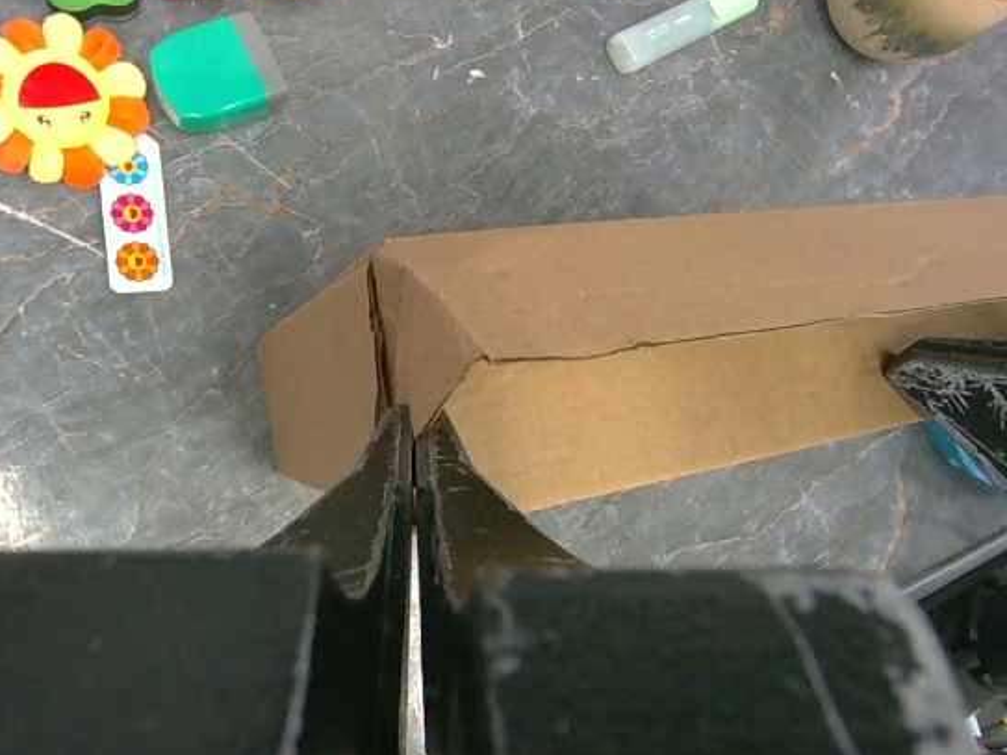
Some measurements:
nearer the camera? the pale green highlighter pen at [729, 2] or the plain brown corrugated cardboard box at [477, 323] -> The plain brown corrugated cardboard box sits closer.
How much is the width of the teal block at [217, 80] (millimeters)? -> 52 mm
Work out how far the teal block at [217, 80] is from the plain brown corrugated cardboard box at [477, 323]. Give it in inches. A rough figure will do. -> About 9 in apart.
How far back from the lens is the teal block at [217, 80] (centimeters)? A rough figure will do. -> The teal block at [217, 80] sits about 32 cm away.
